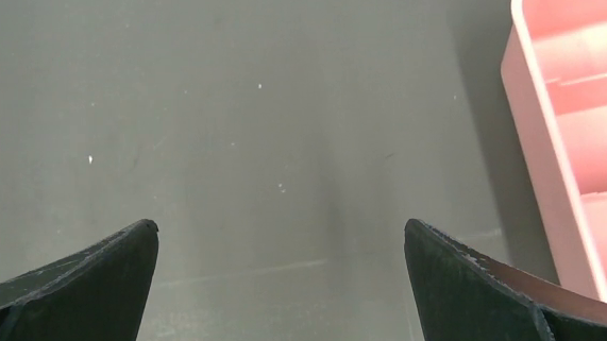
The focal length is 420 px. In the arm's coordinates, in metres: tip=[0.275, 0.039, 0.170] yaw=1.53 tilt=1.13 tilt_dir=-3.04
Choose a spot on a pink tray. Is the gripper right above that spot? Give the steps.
Pink tray: at (565, 69)
Where the gripper would land: (347, 249)
Error right in the picture ≈ 0.150 m
Error up in the picture ≈ 0.114 m
Picture right, in the arm's axes = (cos(yaw), sin(yaw)) = (cos(1.53), sin(1.53)) = (0.041, 0.999)
Picture up, in the arm's axes = (-sin(yaw), cos(yaw)) = (-0.999, 0.041)
Move = error right * picture right + error up * picture up = 0.150 * (0.041, 0.999) + 0.114 * (-0.999, 0.041) = (-0.108, 0.155) m
Target = tip + move = (0.275, 0.039) + (-0.108, 0.155) = (0.167, 0.194) m
Distance to move = sqrt((-0.108)^2 + 0.155^2) = 0.189 m
Lined up (within 0.02 m)? 0.189 >= 0.02, so no
